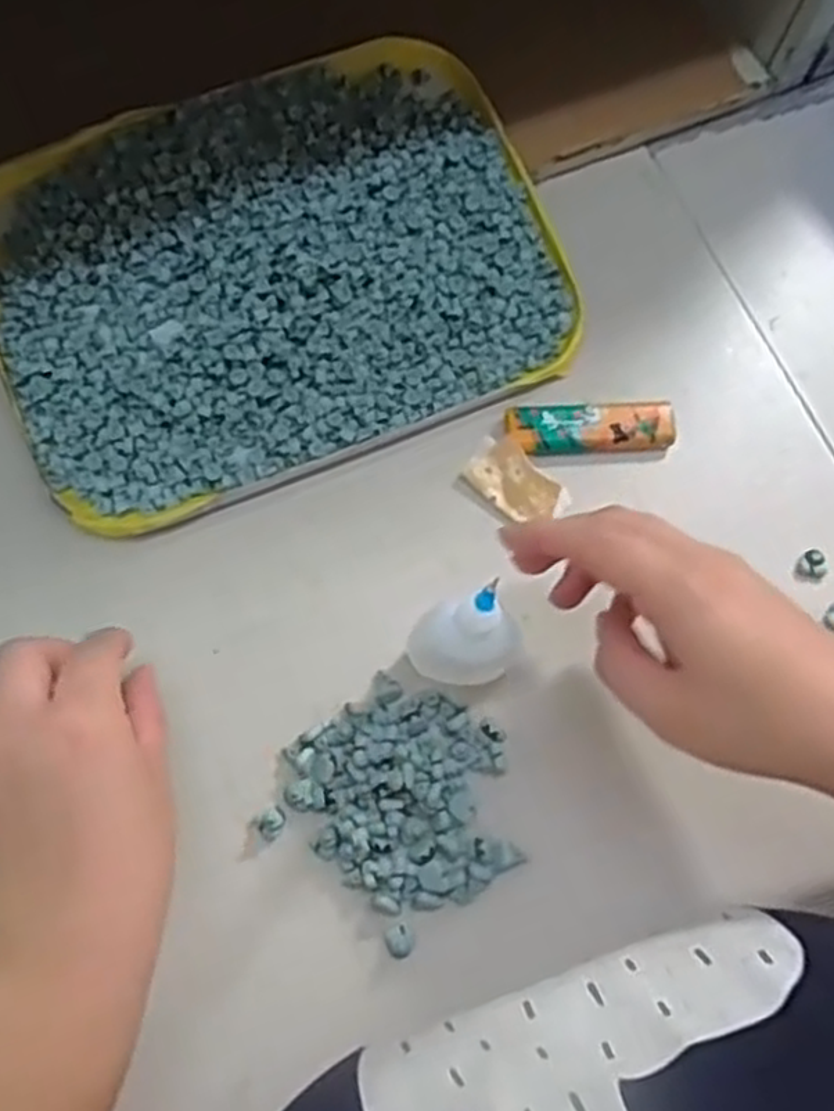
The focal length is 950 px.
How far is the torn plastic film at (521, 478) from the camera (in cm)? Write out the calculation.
Edges: (484, 447), (556, 516)
Actual size ≈ 4.7 cm
Apparent size = √((556 - 484)² + (516 - 447)²) = 100 px
Depth = focal length × actual size / apparent size = 950 × 4.7 / 100 = 44.6 cm
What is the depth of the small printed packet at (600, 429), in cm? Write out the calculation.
Edges: (505, 433), (676, 425)
Actual size ≈ 8.2 cm
Apparent size = √((676 - 505)² + (433 - 425)²) = 171 px
Depth = focal length × actual size / apparent size = 950 × 8.2 / 171 = 45.6 cm
